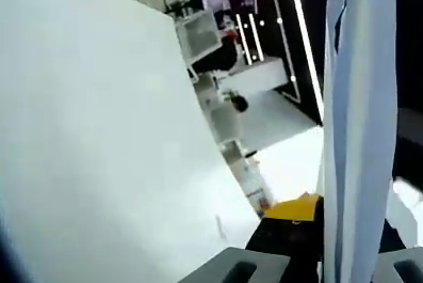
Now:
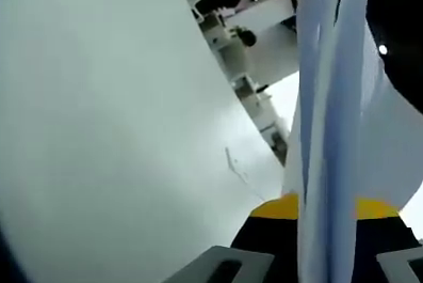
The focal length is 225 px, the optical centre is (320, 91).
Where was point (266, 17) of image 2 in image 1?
[259, 83]
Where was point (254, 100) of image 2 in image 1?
[242, 165]
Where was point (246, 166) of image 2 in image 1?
[232, 230]
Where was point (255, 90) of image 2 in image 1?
[243, 155]
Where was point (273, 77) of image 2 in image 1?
[262, 143]
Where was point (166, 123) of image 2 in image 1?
[164, 187]
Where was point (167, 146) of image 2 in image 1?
[165, 208]
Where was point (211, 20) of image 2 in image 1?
[205, 81]
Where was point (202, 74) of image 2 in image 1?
[195, 140]
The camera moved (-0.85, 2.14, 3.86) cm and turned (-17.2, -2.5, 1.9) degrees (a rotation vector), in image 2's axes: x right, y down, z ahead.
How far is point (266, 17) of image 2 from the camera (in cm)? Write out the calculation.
Same point in image 1: (259, 83)
Lens distortion: too large to triangulate
Estimated depth ~ 566.3 cm
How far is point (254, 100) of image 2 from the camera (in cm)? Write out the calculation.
Same point in image 1: (242, 165)
Lens distortion: too large to triangulate
Estimated depth ~ 334.2 cm
